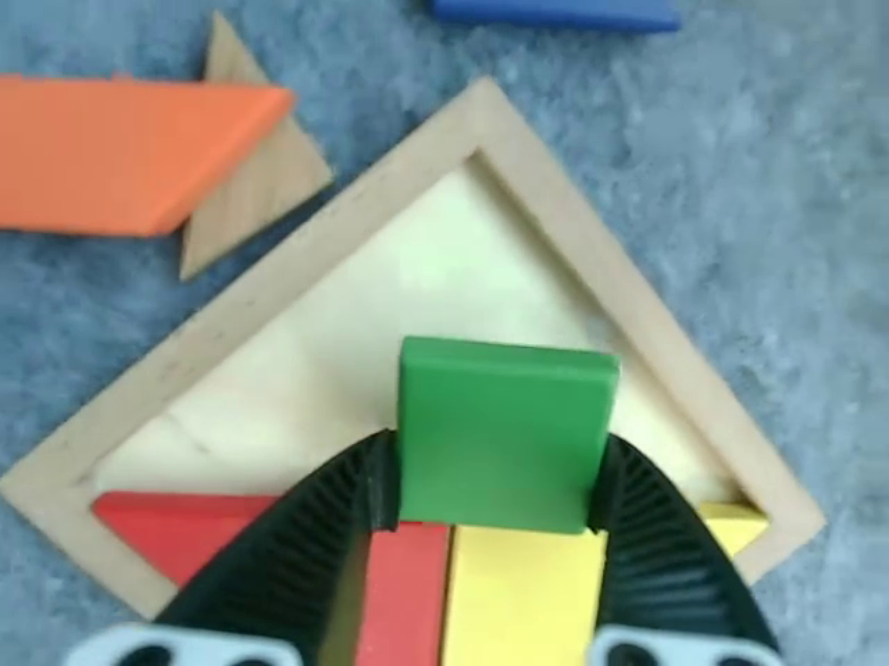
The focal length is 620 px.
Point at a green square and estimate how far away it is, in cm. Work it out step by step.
Position in the image: (506, 418)
Opposite edges: (398, 427), (604, 444)
Size in the image = √((604 - 398)² + (444 - 427)²) = 207 px
Actual size ≈ 3.5 cm
Depth = focal length × actual size / size in the image = 620 × 3.5 / 207 = 10.5 cm
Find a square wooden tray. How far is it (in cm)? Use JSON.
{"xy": [584, 257], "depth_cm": 12.0}
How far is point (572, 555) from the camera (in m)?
0.130
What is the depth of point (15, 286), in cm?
11.5
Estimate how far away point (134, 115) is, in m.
0.098
